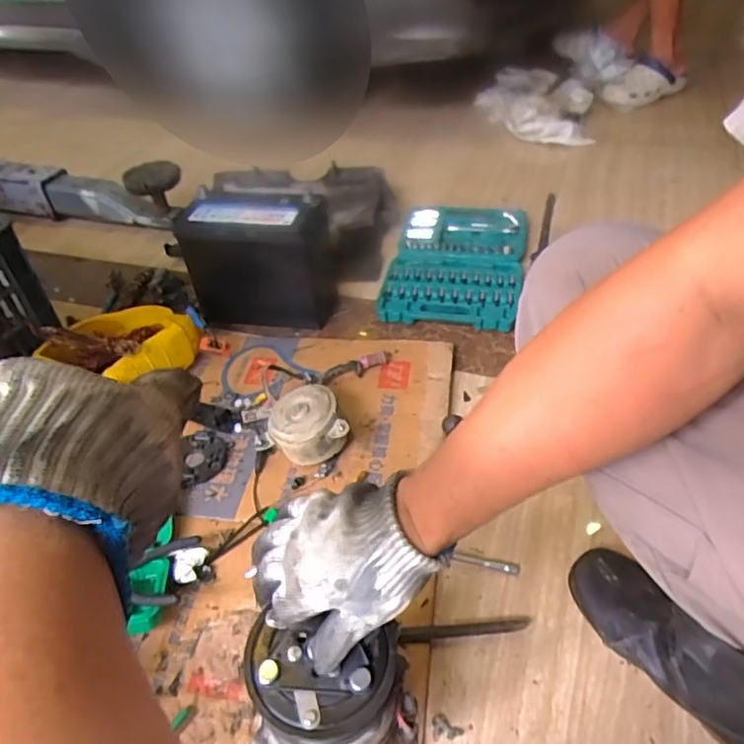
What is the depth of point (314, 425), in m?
0.77
